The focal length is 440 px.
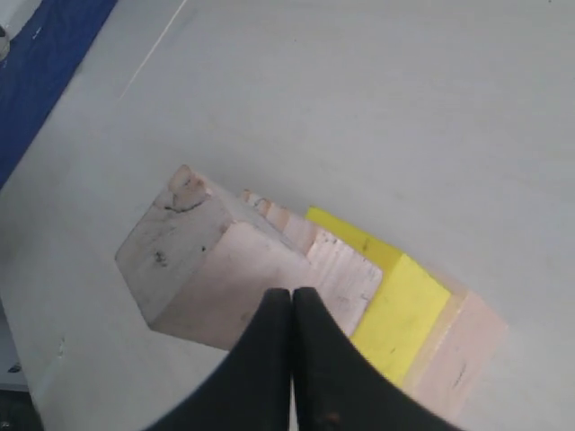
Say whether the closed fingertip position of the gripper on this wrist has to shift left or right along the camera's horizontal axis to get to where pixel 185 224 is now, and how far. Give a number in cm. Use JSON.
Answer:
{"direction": "left", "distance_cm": 3.3}

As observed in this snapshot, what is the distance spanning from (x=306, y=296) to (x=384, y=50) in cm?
39.1

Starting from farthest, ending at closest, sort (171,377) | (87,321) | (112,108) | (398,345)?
1. (112,108)
2. (87,321)
3. (171,377)
4. (398,345)

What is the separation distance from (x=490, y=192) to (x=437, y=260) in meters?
0.062

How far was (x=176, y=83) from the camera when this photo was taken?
0.685m

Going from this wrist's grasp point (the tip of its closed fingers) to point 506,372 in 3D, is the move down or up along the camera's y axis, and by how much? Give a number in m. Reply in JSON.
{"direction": "down", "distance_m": 0.071}

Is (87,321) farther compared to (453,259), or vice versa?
(87,321)

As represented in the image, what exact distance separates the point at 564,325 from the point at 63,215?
694mm

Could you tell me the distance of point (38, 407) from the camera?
0.536 meters

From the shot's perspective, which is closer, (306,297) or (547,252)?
(306,297)

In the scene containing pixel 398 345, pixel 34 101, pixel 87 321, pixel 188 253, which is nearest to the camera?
pixel 188 253

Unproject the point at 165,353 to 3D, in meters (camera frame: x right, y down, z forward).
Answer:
(-0.121, 0.156, 0.449)

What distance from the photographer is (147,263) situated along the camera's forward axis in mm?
141

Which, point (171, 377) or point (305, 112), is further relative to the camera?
point (305, 112)

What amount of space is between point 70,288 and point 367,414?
631mm

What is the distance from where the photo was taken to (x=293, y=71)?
521 millimetres

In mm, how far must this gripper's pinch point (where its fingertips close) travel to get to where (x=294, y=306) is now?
17

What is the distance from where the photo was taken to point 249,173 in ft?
1.607

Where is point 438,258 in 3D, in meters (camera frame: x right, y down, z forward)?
(0.111, 0.043, 0.324)

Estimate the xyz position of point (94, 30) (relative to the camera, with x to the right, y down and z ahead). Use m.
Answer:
(-0.441, -0.390, 1.032)

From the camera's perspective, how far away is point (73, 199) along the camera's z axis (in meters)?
0.723

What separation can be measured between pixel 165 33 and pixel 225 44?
0.206 m

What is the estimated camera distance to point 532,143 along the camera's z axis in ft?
1.049

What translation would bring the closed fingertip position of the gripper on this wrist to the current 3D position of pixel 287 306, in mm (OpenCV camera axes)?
(-1, -8, -16)

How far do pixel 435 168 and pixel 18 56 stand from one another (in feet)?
4.751

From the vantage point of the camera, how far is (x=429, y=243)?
1.092 feet

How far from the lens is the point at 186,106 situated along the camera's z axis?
0.635 meters
